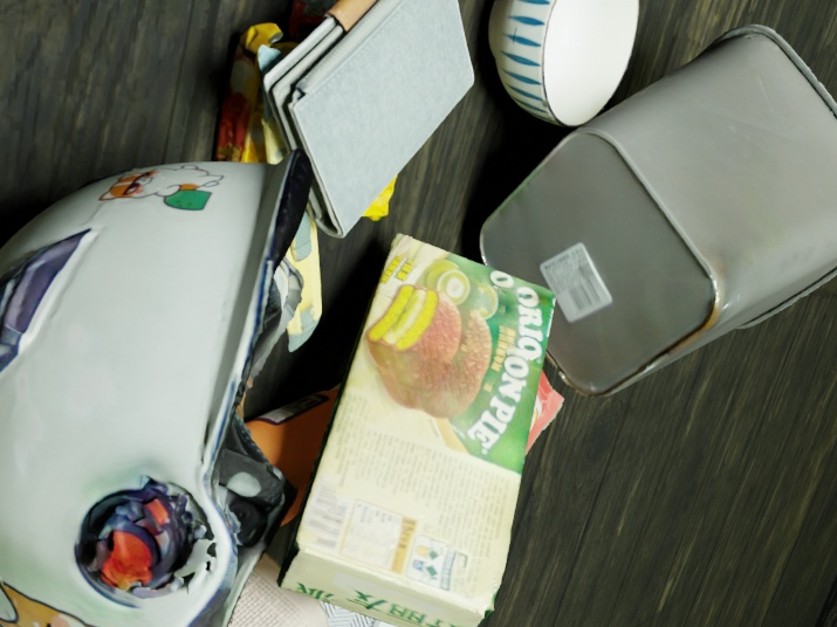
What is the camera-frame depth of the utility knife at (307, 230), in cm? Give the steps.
Edge pixels: (267, 45), (302, 344)
Actual span across the line of sight ~ 16.0 cm
Apparent span = sqrt((302 - 267)**2 + (344 - 45)**2) = 301 px
Focal length ~ 1070 px
Depth = focal length * actual span / apparent span = 1070 * 16.0 / 301 = 56.9 cm
